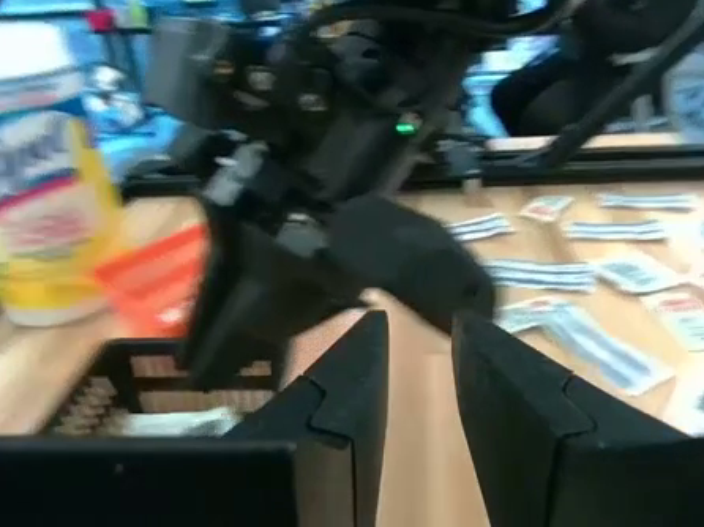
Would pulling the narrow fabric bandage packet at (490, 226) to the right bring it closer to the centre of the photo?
no
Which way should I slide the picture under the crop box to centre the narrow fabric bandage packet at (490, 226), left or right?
left
